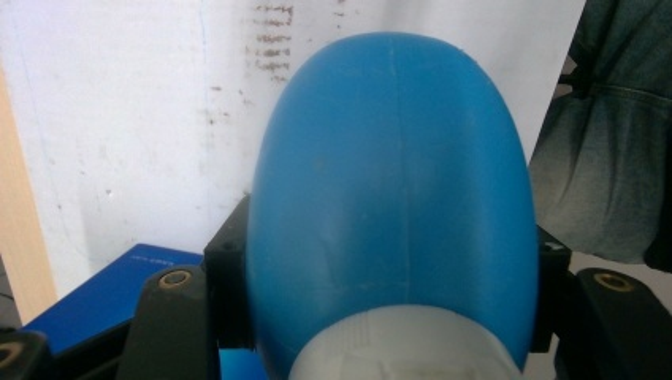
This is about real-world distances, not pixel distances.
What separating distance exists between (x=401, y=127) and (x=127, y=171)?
1.199 feet

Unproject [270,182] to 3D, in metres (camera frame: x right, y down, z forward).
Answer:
(-0.015, -0.002, 0.076)

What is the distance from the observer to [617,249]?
43.7 centimetres

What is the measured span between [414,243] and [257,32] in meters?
0.279

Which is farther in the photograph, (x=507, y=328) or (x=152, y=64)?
(x=152, y=64)

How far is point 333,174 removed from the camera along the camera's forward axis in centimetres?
7.0

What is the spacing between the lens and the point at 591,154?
0.406m

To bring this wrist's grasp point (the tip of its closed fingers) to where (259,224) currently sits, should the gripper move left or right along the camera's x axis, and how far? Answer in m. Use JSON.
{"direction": "left", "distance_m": 0.027}

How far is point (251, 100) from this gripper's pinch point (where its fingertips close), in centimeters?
23.5

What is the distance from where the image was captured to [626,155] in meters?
0.387

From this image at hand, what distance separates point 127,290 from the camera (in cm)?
31.6

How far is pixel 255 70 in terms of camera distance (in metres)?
0.302

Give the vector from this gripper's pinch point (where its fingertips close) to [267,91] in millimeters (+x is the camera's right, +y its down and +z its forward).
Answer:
(-72, -97, 194)

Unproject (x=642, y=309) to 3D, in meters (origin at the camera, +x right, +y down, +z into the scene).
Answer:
(0.057, 0.022, 0.064)

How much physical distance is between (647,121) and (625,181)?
6.8 cm

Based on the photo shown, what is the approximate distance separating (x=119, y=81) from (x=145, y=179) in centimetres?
9.8

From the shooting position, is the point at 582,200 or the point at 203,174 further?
the point at 582,200

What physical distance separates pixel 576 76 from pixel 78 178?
619mm

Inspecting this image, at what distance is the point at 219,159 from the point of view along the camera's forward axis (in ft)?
1.106

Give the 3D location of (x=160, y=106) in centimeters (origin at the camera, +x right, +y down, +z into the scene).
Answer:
(-16.6, -8.0, 32.5)

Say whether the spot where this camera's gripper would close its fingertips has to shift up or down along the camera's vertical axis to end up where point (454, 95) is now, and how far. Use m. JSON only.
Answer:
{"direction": "up", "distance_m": 0.028}

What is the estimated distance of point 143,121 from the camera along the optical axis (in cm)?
33.2

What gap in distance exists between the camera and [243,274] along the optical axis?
0.081 meters

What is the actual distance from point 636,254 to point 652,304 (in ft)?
1.654

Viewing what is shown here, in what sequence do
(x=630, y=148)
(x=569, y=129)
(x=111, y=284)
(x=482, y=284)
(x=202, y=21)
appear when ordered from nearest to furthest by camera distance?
(x=482, y=284), (x=202, y=21), (x=111, y=284), (x=630, y=148), (x=569, y=129)

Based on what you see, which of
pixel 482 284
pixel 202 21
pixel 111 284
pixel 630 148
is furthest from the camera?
pixel 630 148

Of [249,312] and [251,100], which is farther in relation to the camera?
[251,100]
